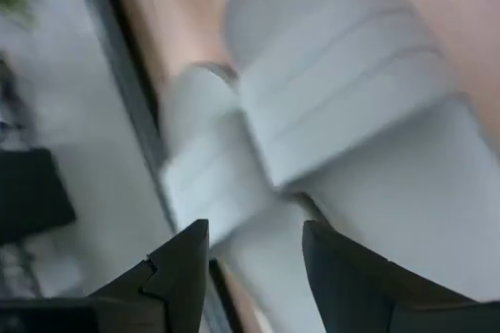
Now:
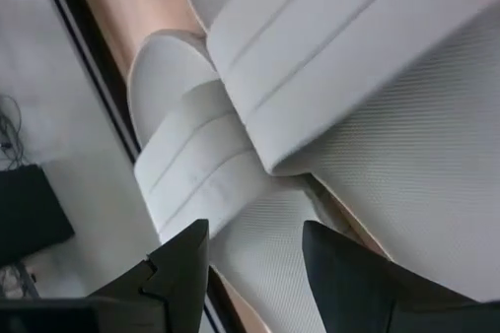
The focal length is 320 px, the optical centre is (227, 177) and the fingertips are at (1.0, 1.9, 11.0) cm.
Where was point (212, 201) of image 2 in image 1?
[228, 207]
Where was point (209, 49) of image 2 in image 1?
[240, 89]
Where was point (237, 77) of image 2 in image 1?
[260, 112]
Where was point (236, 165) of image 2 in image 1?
[248, 181]
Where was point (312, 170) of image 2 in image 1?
[308, 191]
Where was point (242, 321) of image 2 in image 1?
[241, 315]
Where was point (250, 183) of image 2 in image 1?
[258, 197]
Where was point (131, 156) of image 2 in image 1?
[144, 153]
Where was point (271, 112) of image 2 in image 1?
[284, 141]
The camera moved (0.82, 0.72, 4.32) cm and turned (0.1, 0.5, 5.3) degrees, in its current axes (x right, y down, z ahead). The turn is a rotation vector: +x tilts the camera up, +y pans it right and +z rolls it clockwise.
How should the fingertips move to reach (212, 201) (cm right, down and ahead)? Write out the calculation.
Same point in image 1: (228, 207)
Lens distortion: small
Without the rotation = (228, 207) rotated by (-0.1, -0.5, -5.3) degrees = (228, 207)
Shift in x = 228 − 212 = 16 px
Pixels from centre = 228 − 227 = 1 px
Depth = (focal length × move right − pixels from centre × move ahead) ÷ shift = (320 × 0.82 − 1 × 4.32) ÷ 16 = (262.4 − 4.32) ÷ 16 = 258.08 ÷ 16 = 16.1 cm
Right of the camera = (x − centre x) × depth ÷ focal length = (212 − 227) × 16.1 ÷ 320 = -0.8 cm
Down from the camera = (y − centre y) × depth ÷ focal length = (201 − 177) × 16.1 ÷ 320 = 1.2 cm
Offset = (right, down, depth) − fingertips = (-0.8, 1.2, 16.1) − (1.0, 1.9, 11.0) = (-1.8, -0.7, 5.1) cm
Would closing now pinch that exact spot? no
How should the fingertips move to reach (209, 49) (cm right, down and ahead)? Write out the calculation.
Same point in image 1: (240, 89)
Lens distortion: small
Without the rotation = (240, 89) rotated by (-0.1, -0.5, -5.3) degrees = (229, 89)
Shift in y = 89 − 49 = 40 px
Pixels from centre = 89 − 177 = -88 px
Depth = (focal length × move down − pixels from centre × move ahead) ÷ shift = (320 × 0.72 − (-88) × 4.32) ÷ 40 = (230.4 − (-380.16)) ÷ 40 = 610.56 ÷ 40 = 15.3 cm
Right of the camera = (x − centre x) × depth ÷ focal length = (209 − 227) × 15.3 ÷ 320 = -0.9 cm
Down from the camera = (y − centre y) × depth ÷ focal length = (49 − 177) × 15.3 ÷ 320 = -6.1 cm
Offset = (right, down, depth) − fingertips = (-0.9, -6.1, 15.3) − (1.0, 1.9, 11.0) = (-1.9, -8.0, 4.3) cm
Would closing now pinch that exact spot? no
